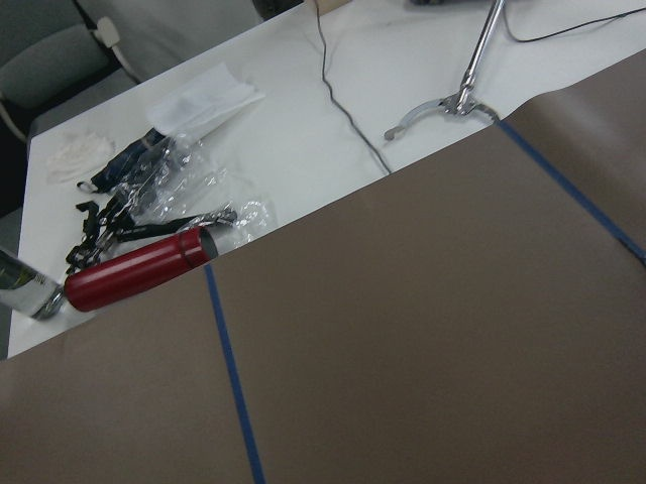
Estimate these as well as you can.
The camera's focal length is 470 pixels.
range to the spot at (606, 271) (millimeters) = 403
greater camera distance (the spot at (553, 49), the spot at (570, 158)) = spot at (553, 49)
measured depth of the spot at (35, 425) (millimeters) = 499
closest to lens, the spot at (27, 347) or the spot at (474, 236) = spot at (474, 236)
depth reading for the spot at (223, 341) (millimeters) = 478
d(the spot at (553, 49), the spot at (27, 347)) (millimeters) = 824
